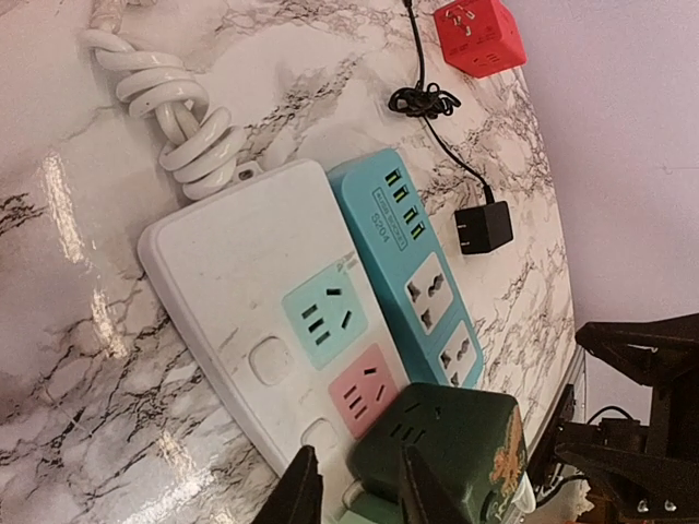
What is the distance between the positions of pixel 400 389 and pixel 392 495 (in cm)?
5.4

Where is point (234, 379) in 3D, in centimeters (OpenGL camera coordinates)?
(-4.2, -3.7, -11.7)

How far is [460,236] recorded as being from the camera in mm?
275

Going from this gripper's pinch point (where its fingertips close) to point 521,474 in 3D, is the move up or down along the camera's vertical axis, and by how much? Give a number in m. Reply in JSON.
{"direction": "down", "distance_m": 0.046}

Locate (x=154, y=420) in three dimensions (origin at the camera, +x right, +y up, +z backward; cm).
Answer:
(-8.0, -6.0, -12.2)

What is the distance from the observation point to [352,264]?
157 millimetres

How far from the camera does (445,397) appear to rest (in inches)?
6.09

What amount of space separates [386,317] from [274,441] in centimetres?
8.3

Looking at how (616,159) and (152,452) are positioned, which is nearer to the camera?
(152,452)

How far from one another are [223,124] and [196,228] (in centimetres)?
3.8

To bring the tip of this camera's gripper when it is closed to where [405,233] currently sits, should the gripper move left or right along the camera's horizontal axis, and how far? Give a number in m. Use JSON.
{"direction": "right", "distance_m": 0.024}

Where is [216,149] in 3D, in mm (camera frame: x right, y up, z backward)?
(-49, 42, -118)

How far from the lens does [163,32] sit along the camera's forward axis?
0.416 ft

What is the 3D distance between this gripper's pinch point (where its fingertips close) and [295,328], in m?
0.058

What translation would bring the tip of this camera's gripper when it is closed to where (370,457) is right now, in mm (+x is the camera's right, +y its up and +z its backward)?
(5, -27, -50)

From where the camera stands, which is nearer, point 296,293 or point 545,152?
point 296,293

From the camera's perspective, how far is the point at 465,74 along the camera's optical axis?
12.33 inches

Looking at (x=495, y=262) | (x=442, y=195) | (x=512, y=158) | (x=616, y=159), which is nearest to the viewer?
(x=442, y=195)

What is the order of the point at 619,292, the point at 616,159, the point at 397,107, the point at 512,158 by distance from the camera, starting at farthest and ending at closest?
the point at 619,292, the point at 616,159, the point at 512,158, the point at 397,107

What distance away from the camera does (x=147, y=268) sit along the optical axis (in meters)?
0.116

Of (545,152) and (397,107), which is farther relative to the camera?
(545,152)

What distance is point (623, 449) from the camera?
33.6cm

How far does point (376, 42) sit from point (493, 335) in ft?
0.850

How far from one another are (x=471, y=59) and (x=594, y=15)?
0.998 ft

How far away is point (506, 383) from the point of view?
33.2 centimetres

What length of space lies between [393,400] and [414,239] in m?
0.082

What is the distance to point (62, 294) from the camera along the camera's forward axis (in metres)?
0.103
